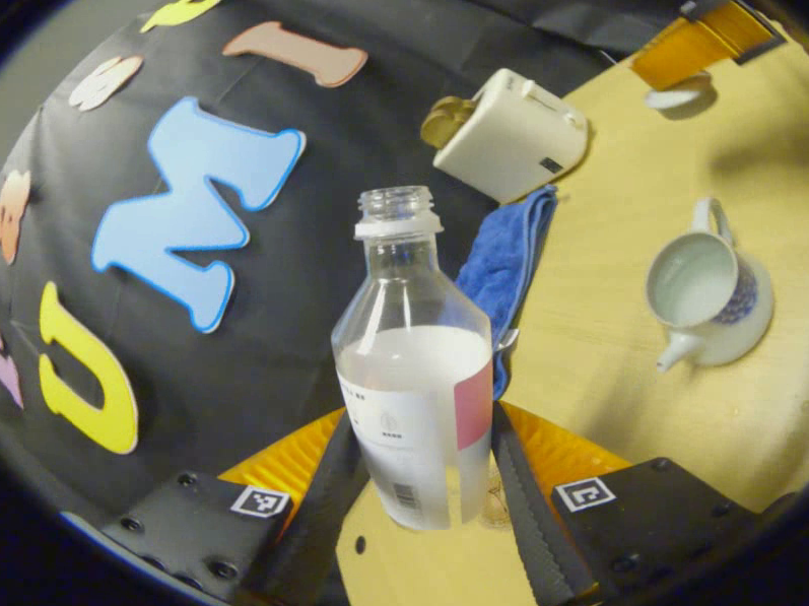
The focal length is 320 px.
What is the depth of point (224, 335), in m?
0.409
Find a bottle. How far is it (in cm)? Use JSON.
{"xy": [410, 334], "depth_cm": 9.5}
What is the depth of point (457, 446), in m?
0.095
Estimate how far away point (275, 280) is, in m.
0.439
